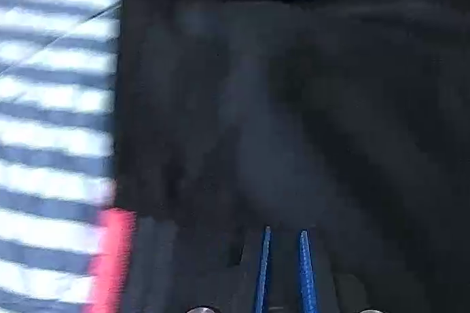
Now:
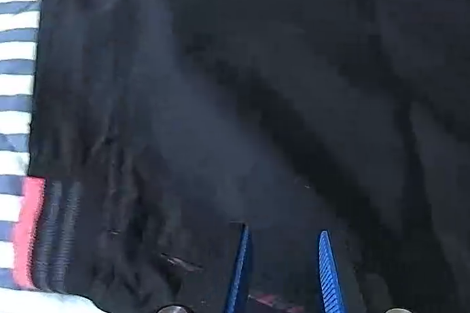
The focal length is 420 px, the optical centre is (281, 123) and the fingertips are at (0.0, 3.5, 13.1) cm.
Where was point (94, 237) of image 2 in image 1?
[188, 282]
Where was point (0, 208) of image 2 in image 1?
[68, 237]
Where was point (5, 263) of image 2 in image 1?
[72, 298]
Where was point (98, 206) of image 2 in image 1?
[192, 248]
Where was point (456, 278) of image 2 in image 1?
out of view
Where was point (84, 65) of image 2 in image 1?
[171, 93]
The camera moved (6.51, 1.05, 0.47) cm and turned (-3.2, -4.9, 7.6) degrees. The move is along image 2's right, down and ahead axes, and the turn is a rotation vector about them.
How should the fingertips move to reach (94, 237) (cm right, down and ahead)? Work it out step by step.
Same point in image 1: (188, 282)
Lens distortion: too large to triangulate
Depth by eye: about 17.2 cm
Right of the camera: about -8.5 cm
Down from the camera: about 5.2 cm
Offset = (right, down, depth) - fingertips = (-8.5, 5.2, 17.2) - (0.0, 3.5, 13.1) = (-8.5, 1.7, 4.1) cm
Would the fingertips close on that exact spot? no
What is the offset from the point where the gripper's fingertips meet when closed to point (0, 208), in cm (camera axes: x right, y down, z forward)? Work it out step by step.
Same point in image 1: (68, 237)
Lens distortion: too large to triangulate
Depth by eye: about 16.2 cm
Right of the camera: about -13.2 cm
Down from the camera: about 4.0 cm
Offset = (right, down, depth) - fingertips = (-13.2, 4.0, 16.2) - (0.0, 3.5, 13.1) = (-13.2, 0.5, 3.1) cm
Would the fingertips close on that exact spot? no
